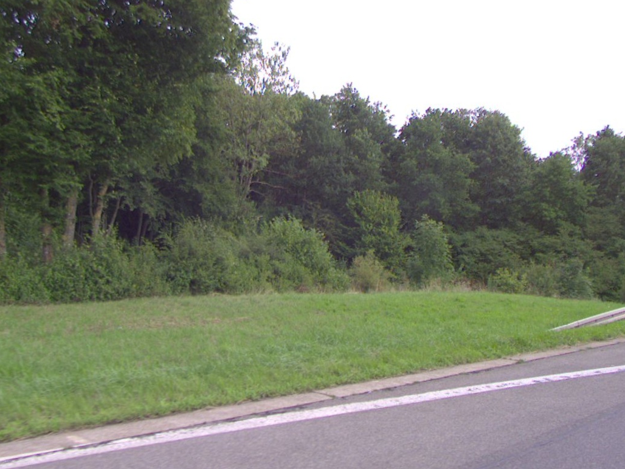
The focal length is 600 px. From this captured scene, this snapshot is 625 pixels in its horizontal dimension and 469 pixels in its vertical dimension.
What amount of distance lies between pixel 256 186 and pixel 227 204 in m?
16.4

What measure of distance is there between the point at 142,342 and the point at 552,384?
6.17 meters

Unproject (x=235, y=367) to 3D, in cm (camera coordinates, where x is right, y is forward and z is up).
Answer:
(-102, 778, -167)

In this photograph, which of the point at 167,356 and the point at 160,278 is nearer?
the point at 167,356

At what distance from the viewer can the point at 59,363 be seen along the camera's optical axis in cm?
734

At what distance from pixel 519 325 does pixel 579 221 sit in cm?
4603

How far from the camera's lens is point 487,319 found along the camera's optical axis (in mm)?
16354

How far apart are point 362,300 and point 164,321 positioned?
324 inches

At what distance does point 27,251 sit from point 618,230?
167 feet

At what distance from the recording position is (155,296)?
52.3 ft

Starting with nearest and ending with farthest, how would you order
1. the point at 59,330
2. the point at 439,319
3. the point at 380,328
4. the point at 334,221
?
the point at 59,330, the point at 380,328, the point at 439,319, the point at 334,221

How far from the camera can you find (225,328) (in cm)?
1169

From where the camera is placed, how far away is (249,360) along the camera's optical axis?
8279mm

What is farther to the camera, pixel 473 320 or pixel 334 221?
pixel 334 221

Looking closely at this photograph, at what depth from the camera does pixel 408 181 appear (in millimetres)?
66983

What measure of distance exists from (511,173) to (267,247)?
44607 millimetres

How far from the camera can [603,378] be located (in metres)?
9.24

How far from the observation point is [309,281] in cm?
2113

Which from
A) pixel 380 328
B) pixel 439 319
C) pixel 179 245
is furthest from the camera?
pixel 179 245

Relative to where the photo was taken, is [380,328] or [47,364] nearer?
[47,364]

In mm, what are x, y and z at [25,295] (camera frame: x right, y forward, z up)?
(-7139, 14257, -1451)

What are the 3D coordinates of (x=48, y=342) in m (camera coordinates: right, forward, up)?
(-4.37, 9.49, -1.71)

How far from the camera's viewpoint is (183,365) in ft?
24.8
